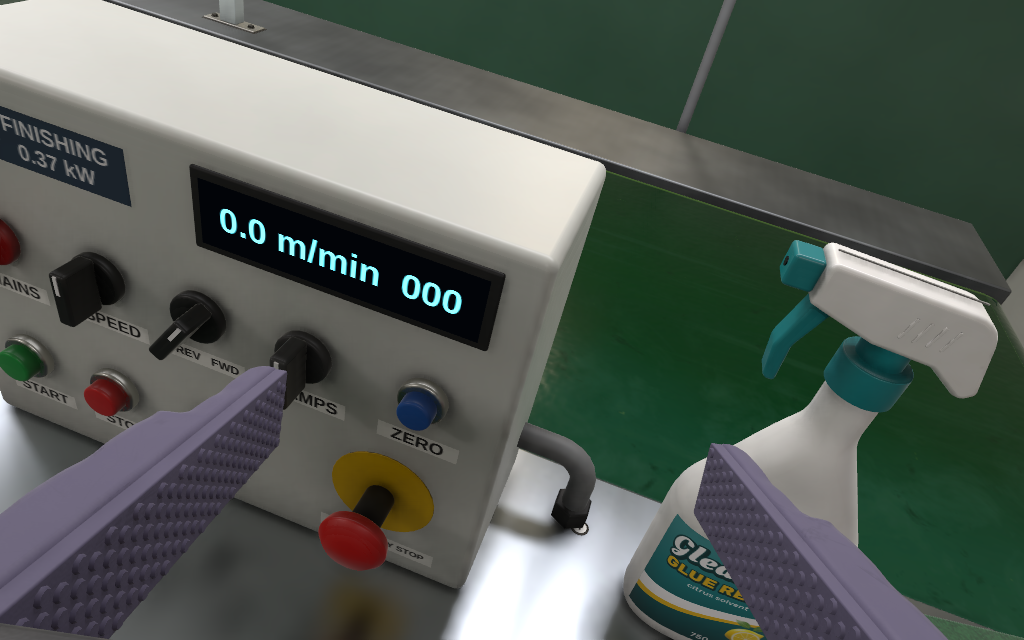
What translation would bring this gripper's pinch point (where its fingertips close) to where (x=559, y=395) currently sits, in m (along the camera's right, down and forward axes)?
(0.047, 0.029, 0.384)

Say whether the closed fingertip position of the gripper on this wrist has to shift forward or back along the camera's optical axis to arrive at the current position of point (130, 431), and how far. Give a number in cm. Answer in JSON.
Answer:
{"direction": "back", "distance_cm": 6.4}

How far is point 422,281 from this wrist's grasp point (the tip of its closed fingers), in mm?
108

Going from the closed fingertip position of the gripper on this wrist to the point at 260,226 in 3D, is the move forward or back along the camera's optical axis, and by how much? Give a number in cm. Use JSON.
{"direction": "forward", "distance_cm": 9.7}

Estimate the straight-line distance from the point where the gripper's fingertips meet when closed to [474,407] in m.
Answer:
0.123

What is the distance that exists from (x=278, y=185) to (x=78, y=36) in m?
0.165

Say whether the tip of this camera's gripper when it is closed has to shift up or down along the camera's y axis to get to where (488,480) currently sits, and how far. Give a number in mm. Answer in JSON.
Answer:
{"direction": "down", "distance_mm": 47}

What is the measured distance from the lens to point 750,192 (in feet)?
3.397

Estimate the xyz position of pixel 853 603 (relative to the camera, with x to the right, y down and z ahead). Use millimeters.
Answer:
(64, 53, 126)

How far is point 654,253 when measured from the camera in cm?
82.7

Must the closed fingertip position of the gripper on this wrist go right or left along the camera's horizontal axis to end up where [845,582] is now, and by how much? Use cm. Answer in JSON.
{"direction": "right", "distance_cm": 7.1}

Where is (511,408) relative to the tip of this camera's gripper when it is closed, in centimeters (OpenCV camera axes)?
(0.5, 0.5, 11.8)

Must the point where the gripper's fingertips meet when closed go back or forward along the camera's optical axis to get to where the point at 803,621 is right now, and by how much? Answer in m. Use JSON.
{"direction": "back", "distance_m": 0.068}

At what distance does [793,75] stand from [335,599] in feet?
7.456

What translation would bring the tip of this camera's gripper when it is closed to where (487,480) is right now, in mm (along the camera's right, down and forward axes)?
(-8, 47, 150)

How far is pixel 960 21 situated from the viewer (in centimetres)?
198.1

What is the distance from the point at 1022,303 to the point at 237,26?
2.430 m

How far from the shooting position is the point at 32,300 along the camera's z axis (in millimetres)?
385

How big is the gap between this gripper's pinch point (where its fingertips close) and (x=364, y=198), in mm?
132

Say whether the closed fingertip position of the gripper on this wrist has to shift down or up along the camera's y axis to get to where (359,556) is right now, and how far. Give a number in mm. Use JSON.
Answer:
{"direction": "down", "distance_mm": 86}
